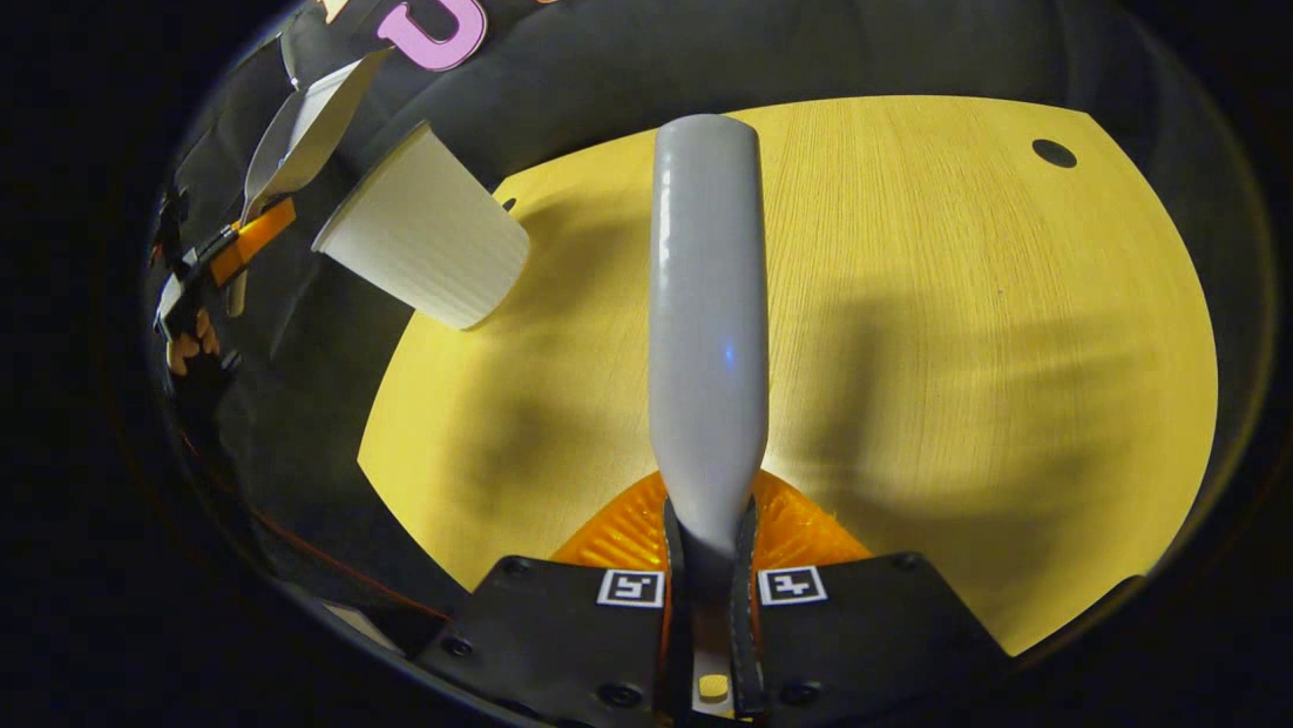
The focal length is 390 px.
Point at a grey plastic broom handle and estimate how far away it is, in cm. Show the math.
Pixel: (709, 307)
Edge pixels: (648, 337), (766, 337)
Apparent span = 766 - 648 = 118 px
Actual span ≈ 3.1 cm
Depth = focal length · actual span / apparent span = 390 · 3.1 / 118 = 10.2 cm
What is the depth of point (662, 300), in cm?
10.0
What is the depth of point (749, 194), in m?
0.10
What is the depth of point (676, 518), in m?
0.10
